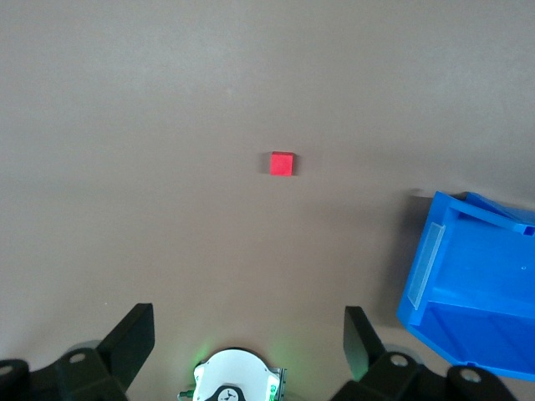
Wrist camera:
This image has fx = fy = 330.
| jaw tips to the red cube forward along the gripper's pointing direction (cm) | 38.2 |
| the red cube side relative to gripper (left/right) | right |
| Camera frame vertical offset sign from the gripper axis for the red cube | up |
